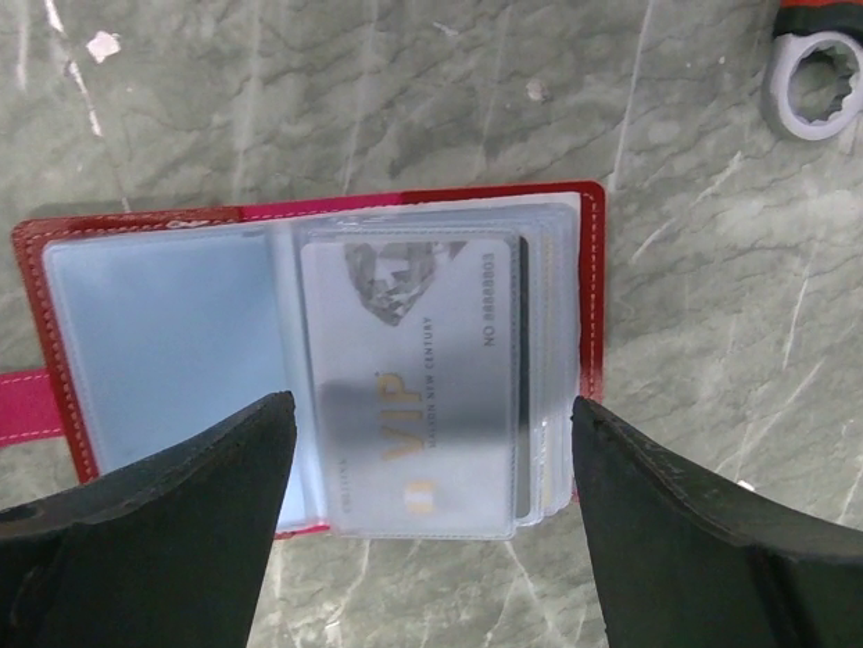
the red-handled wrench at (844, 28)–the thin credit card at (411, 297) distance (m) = 0.139
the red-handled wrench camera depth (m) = 0.162
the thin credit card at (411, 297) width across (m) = 0.056
